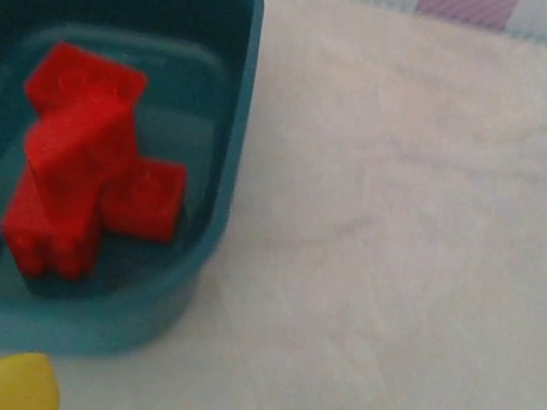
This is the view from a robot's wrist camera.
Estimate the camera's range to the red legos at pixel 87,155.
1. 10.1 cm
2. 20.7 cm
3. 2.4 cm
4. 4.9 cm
2. 20.7 cm
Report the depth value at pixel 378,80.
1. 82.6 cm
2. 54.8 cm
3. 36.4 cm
3. 36.4 cm
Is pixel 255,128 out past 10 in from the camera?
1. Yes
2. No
1. Yes
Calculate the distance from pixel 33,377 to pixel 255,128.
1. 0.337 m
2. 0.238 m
2. 0.238 m
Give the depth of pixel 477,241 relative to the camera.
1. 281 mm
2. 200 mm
1. 281 mm
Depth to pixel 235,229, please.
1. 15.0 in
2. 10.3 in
2. 10.3 in
